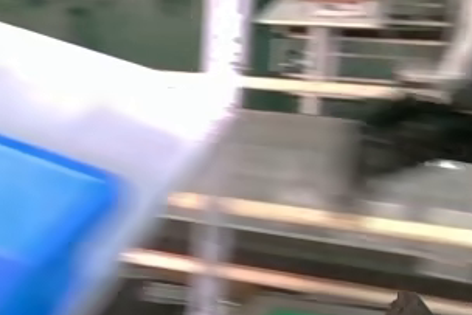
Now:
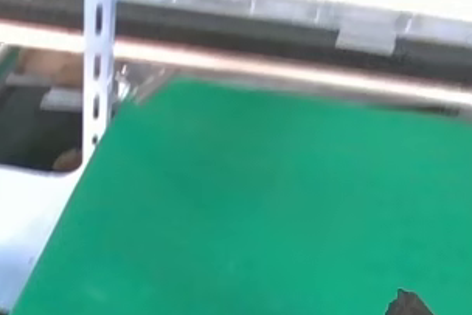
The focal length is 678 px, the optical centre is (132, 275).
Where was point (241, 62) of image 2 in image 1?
[331, 286]
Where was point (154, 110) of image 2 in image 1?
out of view
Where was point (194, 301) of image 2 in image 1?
out of view
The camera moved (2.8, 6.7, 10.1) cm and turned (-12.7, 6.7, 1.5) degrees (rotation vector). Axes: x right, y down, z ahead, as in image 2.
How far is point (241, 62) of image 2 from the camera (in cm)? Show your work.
Match in image 1: (331, 286)
Lens distortion: small
Without the rotation = (331, 286) rotated by (12.7, -6.7, -1.5) degrees = (249, 131)
Parallax in y = 131 - 62 = 69 px
Pixels from centre = 131 - 275 = -144 px
Depth = (focal length × move down - pixels from centre × move ahead) / parallax = (678 × 6.7 - (-144) × 10.1) / 69 = (4542.6 - (-1454.4)) / 69 = 5997 / 69 = 86.9 cm
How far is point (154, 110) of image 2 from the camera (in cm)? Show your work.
Match in image 1: out of view, so can't triangulate
Depth by eye ≈ 66.5 cm
